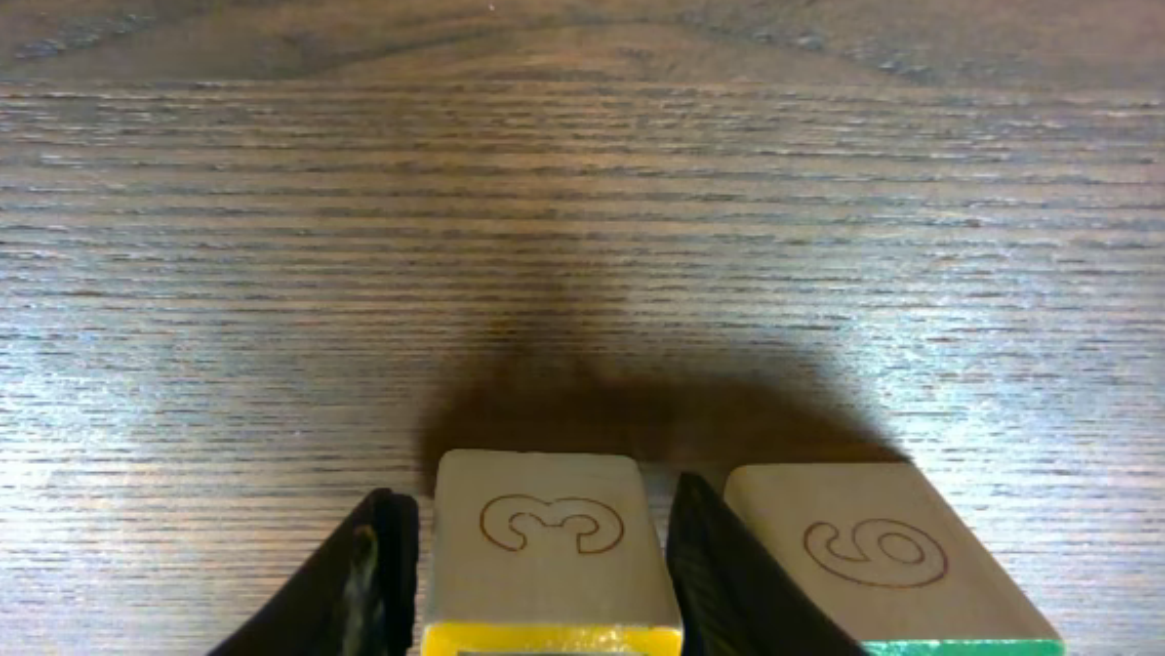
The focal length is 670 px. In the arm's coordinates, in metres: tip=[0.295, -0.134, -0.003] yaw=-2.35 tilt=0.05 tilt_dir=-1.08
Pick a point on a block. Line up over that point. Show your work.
Block: pixel (550, 585)
Spot straight below the gripper: (510, 523)
Offset right in the picture: about 0.005 m
Offset up in the picture: about 0.005 m (as if seen from straight overhead; perspective puts the point's pixel below the landing spot)
Picture right, in the arm's axes = (cos(yaw), sin(yaw)) = (cos(-2.35), sin(-2.35)) = (-0.703, -0.711)
Picture up, in the arm's axes = (-sin(yaw), cos(yaw)) = (0.711, -0.703)
Move = offset right * picture right + offset up * picture up = 0.005 * (-0.703, -0.711) + 0.005 * (0.711, -0.703) = (0.000, -0.007) m
New position = tip + move = (0.295, -0.134) + (0.000, -0.007) = (0.295, -0.141) m
Length of the move = sqrt(0.000^2 + (-0.007)^2) = 0.007 m
Lined up before the move (within 0.02 m)? 0.007 < 0.02, so yes
